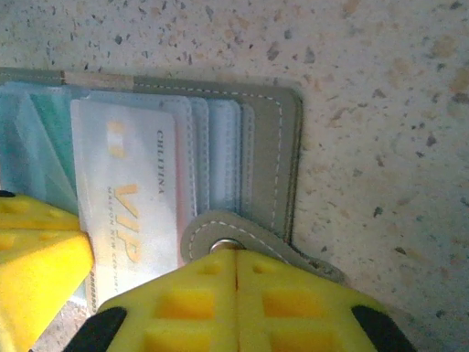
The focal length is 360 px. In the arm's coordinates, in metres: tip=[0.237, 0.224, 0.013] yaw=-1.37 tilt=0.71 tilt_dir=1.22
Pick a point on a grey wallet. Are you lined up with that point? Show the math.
Grey wallet: at (272, 142)
Where the gripper would land if lowered straight down: (254, 257)
Error right in the image ~ 0.007 m
Error up in the image ~ 0.033 m
Image right, in the arm's axes = (cos(yaw), sin(yaw)) = (cos(-1.37), sin(-1.37)) = (0.199, -0.980)
Image up, in the arm's axes = (-sin(yaw), cos(yaw)) = (0.980, 0.199)
Move = error right * image right + error up * image up = 0.007 * (0.199, -0.980) + 0.033 * (0.980, 0.199) = (0.034, 0.000) m
Target = tip + move = (0.237, 0.224) + (0.034, 0.000) = (0.271, 0.224) m
Length of the move = sqrt(0.034**2 + 0.000**2) = 0.034 m
Lined up (within 0.02 m)? 0.034 >= 0.02, so no
